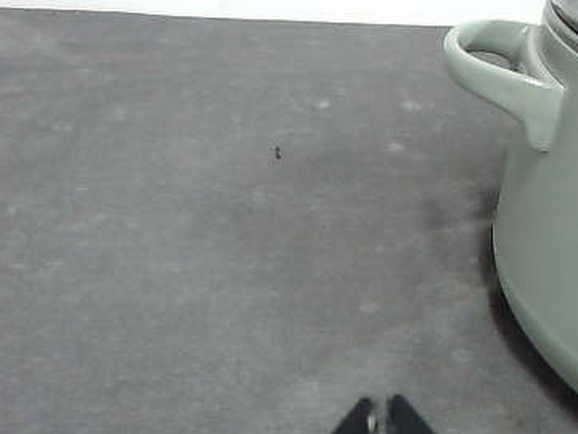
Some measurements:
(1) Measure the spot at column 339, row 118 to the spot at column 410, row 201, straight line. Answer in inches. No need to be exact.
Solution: Straight line: 5 inches.
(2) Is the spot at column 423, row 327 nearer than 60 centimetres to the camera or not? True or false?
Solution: True.
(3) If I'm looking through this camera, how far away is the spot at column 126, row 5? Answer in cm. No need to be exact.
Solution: 73 centimetres or so.
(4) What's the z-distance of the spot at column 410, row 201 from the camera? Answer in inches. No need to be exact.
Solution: Its depth is about 16 inches.
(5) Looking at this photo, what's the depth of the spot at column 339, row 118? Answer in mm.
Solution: Roughly 522 millimetres.
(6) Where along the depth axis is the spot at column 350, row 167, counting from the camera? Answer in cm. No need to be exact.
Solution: It's about 46 centimetres away.
